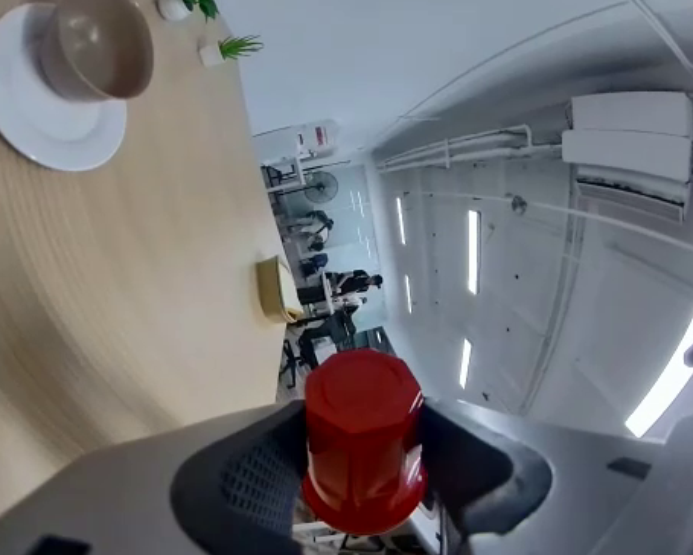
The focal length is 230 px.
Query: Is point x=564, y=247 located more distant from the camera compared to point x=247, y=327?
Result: yes
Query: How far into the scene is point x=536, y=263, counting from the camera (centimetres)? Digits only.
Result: 255
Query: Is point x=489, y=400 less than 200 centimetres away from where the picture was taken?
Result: no
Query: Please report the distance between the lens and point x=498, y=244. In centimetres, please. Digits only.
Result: 321
